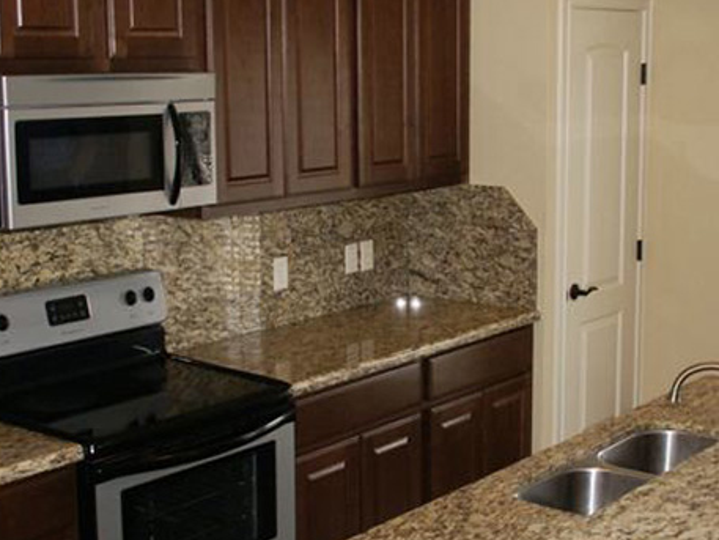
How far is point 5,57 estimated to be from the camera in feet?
11.0

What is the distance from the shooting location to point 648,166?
5.37m

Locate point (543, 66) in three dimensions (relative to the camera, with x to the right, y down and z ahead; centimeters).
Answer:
(69, -76, 474)

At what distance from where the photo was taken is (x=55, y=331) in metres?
3.81

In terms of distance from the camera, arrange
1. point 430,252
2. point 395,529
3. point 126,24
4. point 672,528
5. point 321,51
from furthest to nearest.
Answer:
point 430,252, point 321,51, point 126,24, point 395,529, point 672,528

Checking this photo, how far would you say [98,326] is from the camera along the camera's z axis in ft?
12.9

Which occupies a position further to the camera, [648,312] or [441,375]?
[648,312]

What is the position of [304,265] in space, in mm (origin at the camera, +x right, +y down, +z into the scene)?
(-202, -17, 4701)

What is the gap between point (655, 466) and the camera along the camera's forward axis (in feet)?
10.6

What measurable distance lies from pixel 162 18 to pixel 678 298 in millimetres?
2672

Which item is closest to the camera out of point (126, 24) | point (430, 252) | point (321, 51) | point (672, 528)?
point (672, 528)

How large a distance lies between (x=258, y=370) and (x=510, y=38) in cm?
170

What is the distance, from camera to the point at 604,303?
17.1ft

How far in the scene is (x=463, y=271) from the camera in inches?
200

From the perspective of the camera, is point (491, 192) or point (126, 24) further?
point (491, 192)

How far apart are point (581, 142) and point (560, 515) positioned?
2535 millimetres

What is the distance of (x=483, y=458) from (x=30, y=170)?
2.15m

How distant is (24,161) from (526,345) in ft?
7.30

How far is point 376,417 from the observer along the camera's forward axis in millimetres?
4209

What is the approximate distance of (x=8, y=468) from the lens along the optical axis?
3.06 metres

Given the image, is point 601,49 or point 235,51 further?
point 601,49

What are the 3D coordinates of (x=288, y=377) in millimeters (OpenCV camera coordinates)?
(-215, 326, 3901)

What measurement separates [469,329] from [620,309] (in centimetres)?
100
